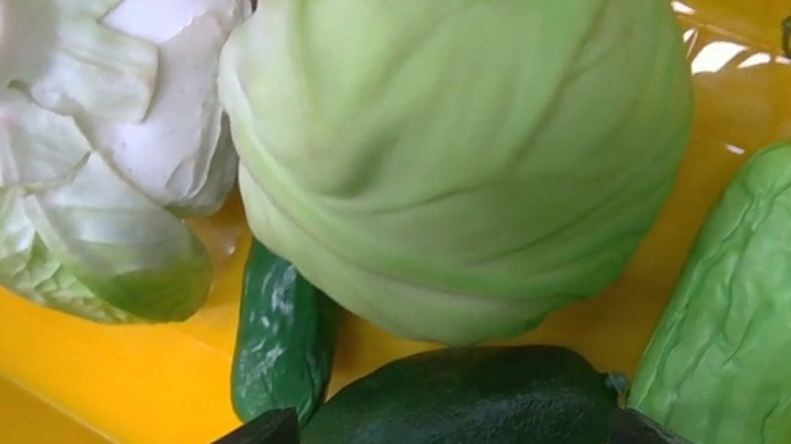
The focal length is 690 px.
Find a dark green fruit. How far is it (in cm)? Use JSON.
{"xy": [454, 438], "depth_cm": 16.7}
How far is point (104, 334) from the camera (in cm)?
26.3
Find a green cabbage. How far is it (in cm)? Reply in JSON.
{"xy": [454, 88], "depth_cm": 12.0}
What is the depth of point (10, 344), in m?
0.28
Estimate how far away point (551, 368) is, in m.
0.17
